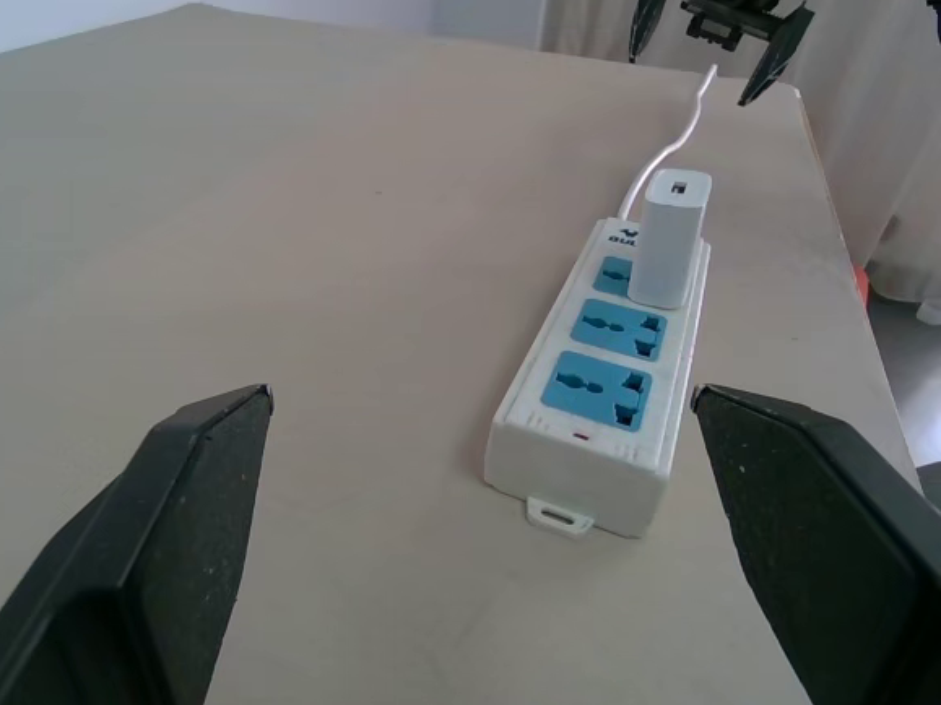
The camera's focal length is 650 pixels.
Q: Which side of centre, right or left, is the only one the white charger is absent from?
A: Left.
Q: In a horizontally flipped print of this photo, which half, right or left, should you tell a friend to check for the white charger?
A: Left.
